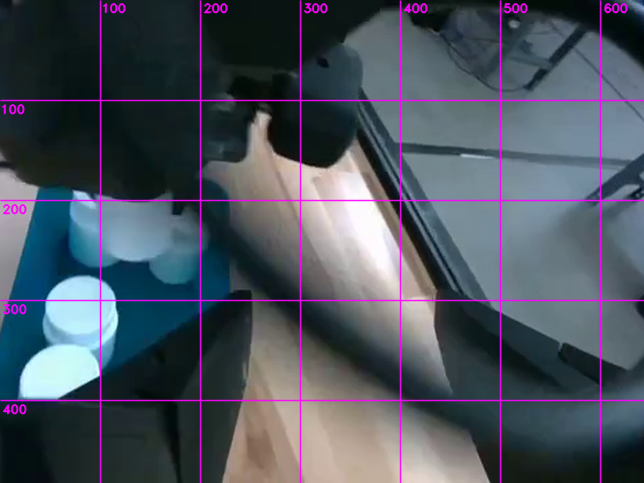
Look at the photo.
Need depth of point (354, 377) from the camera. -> About 0.37 meters
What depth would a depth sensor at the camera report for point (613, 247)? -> About 2.54 meters
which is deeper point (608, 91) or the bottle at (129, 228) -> Point (608, 91)
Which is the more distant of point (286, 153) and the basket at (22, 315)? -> The basket at (22, 315)
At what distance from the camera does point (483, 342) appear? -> About 0.08 meters
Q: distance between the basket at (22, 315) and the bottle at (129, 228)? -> About 0.09 meters
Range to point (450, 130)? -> About 2.61 meters
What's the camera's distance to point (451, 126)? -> About 2.65 meters
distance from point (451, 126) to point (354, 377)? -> About 2.53 meters
